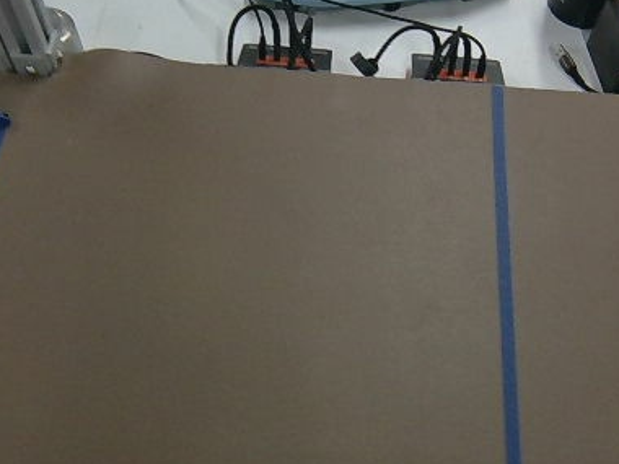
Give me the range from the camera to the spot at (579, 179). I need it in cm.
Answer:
The depth is 58.5 cm.
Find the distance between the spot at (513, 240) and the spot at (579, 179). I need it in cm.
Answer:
Around 8.1 cm, point to point.
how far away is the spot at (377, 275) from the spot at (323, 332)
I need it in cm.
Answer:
5.9 cm
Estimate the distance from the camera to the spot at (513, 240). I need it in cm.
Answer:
About 55.7 cm.
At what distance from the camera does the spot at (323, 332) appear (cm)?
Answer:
That's 51.8 cm.
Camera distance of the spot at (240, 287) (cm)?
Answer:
Somewhere near 53.1 cm.
